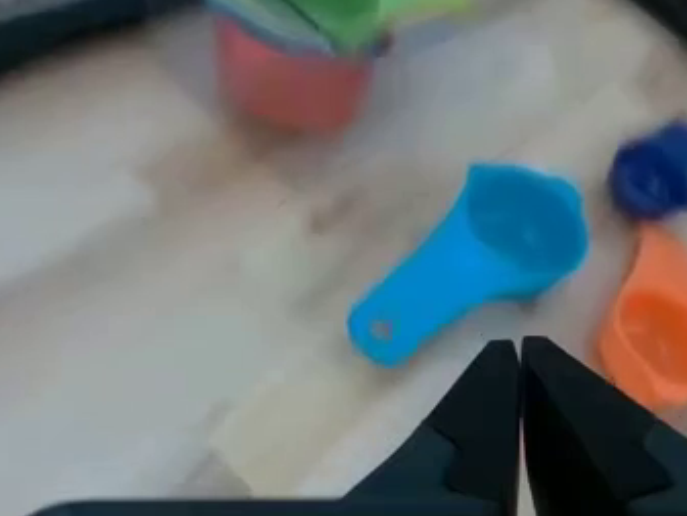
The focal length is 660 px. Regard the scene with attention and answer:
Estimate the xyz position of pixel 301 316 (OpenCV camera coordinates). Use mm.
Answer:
(-17, 25, 297)

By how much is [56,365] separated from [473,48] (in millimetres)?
306

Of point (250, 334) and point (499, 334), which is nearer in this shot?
point (250, 334)

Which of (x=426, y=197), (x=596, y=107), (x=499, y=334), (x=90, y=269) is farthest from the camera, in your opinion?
(x=596, y=107)

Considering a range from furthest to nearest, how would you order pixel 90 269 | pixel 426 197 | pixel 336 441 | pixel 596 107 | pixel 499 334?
pixel 596 107 > pixel 426 197 > pixel 499 334 > pixel 90 269 > pixel 336 441

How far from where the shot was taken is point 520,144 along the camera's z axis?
1.272ft

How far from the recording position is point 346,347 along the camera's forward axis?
0.961 ft

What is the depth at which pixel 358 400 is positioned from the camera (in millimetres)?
281

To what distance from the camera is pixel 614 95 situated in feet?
1.43

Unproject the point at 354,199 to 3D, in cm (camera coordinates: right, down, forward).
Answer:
(0.7, -2.9, 33.8)

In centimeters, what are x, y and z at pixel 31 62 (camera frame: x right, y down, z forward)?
(-14.5, -9.3, 34.0)

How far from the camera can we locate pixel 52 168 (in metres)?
0.31

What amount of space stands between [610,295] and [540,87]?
6.21 inches

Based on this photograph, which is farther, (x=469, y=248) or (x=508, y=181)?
(x=508, y=181)

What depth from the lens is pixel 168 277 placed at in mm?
294

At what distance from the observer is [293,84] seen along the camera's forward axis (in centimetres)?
31.5

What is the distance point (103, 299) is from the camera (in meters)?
0.28

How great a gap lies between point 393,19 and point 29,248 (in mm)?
184

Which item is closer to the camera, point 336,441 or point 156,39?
point 336,441

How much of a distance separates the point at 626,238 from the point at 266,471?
23.8 centimetres

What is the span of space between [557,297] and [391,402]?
10.9 cm

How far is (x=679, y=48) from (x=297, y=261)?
14.98 inches

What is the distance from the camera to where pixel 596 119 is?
0.42 meters
